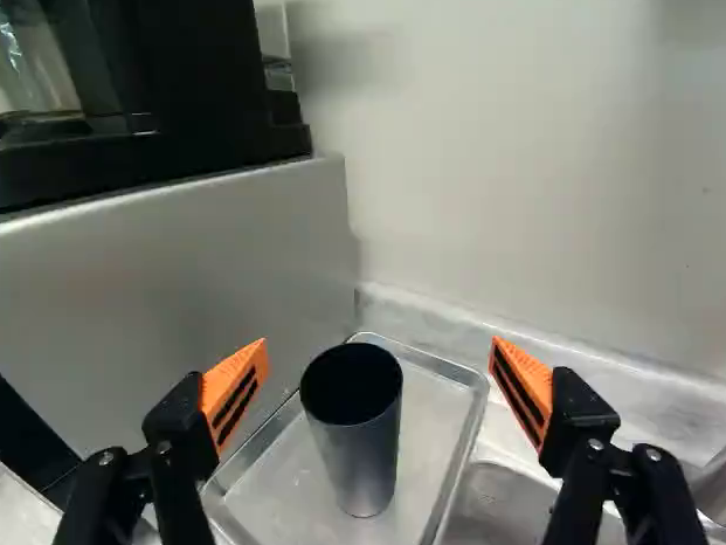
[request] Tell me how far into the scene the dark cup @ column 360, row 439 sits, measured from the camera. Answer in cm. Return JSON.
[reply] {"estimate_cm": 20.6}
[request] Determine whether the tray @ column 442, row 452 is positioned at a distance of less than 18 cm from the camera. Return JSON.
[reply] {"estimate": false}
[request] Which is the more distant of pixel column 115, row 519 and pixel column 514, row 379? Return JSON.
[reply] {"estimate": "pixel column 514, row 379"}
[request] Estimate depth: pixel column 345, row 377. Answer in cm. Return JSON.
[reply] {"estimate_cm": 27.8}
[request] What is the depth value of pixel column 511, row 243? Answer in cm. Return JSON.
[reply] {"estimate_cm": 36.3}
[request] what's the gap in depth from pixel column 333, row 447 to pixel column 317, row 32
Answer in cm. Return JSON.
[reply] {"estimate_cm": 17.8}
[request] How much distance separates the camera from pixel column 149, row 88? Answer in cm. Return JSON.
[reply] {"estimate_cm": 21.5}
